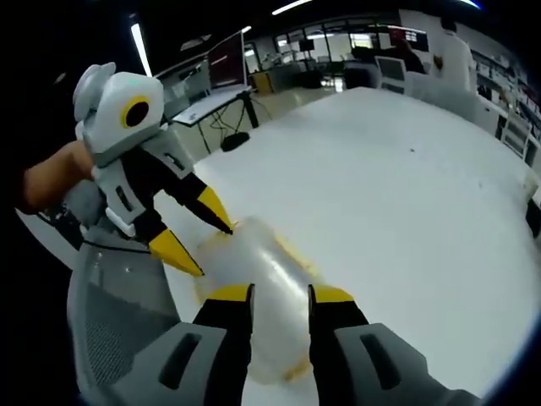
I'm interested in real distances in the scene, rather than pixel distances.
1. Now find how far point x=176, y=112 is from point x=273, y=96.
295.2 centimetres
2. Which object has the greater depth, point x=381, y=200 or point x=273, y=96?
Point x=273, y=96
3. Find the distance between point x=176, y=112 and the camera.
424.3 centimetres
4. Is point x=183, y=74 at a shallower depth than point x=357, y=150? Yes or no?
No
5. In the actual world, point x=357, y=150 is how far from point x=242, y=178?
27.9 centimetres
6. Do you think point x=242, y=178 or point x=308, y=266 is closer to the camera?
Point x=308, y=266
